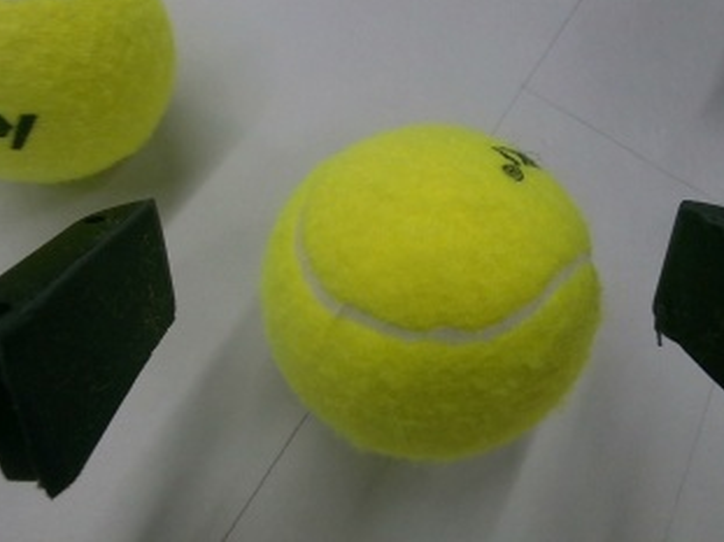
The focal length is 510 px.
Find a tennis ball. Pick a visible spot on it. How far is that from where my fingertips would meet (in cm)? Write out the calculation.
Where the fingertips would meet: pixel (403, 241), depth ~ 10.8 cm
Tennis ball: pixel (431, 289), depth ~ 7.5 cm
Forward = object depth - fingertip depth = 7.5 - 10.8 = -3.3 cm
Right of the fingertips ~ 0.3 cm
Down from the fingertips ~ 0.9 cm
Total distance = sqrt(forward**2 + right**2 + down**2) = sqrt((-3.3)**2 + 0.3**2 + 0.9**2) = 3.4 cm
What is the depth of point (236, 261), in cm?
13.8
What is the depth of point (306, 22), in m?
0.17
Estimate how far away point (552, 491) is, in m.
0.13
